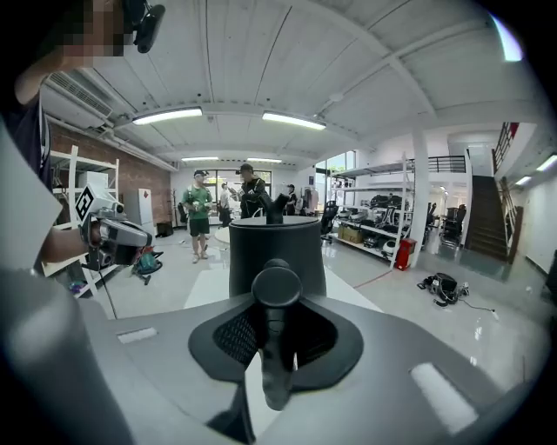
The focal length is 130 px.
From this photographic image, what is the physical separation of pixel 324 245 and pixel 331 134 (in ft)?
9.38

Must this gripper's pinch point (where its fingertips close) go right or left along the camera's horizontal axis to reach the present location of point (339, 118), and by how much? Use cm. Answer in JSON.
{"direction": "right", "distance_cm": 125.9}

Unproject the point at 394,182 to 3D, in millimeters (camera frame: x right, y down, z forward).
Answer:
(5767, -2209, 5134)

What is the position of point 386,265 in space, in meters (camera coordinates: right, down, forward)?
(1.952, 0.698, 1.942)

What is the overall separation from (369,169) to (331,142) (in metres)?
1.61

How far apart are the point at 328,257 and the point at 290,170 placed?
451.0cm

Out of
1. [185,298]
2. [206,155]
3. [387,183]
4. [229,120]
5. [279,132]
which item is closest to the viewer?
[185,298]

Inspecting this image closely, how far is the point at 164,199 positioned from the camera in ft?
13.16

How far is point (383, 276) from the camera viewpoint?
5.410 ft

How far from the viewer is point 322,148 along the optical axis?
3.75 m

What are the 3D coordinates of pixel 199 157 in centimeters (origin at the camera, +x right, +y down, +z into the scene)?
(-249.9, -218.9, 349.4)

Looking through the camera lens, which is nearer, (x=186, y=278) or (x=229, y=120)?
(x=186, y=278)

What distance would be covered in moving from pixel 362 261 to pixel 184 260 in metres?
3.45

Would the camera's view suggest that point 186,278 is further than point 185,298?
Yes

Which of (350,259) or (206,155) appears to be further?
(206,155)

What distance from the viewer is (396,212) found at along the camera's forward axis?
176.9 centimetres

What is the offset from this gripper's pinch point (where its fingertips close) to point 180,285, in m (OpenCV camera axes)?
(-1.392, 0.779, 1.414)

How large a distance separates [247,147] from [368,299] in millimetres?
4527

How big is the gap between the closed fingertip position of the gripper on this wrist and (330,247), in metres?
3.19

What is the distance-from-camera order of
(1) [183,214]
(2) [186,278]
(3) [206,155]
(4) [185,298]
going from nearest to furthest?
(4) [185,298], (2) [186,278], (3) [206,155], (1) [183,214]

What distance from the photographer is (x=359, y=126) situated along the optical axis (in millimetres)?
2248

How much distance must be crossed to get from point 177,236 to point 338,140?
5750 millimetres

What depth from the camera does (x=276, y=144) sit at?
11.912ft

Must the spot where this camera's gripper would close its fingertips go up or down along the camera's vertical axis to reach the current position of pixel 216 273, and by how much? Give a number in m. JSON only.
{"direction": "down", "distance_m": 0.160}

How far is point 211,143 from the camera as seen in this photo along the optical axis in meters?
3.25

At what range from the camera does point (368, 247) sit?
2.38 m

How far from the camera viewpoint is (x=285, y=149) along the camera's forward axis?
3.94 m
